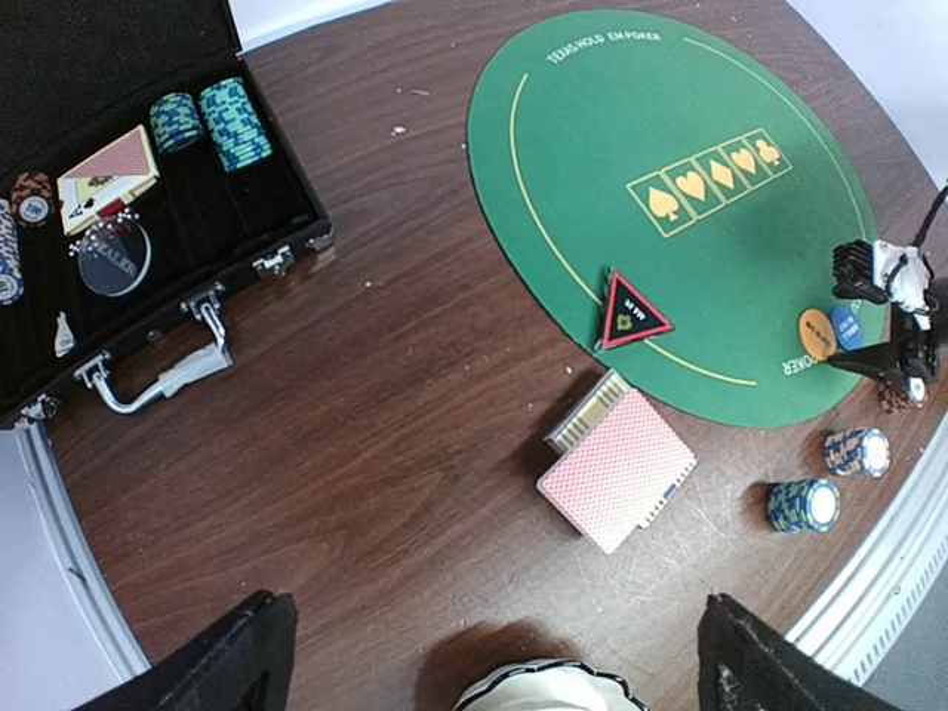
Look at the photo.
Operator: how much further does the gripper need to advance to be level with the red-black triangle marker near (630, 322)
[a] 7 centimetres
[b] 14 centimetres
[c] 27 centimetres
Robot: c
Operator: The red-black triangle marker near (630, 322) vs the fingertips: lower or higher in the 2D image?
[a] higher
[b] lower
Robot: a
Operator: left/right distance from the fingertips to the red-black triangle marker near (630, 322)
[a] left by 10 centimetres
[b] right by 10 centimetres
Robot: b
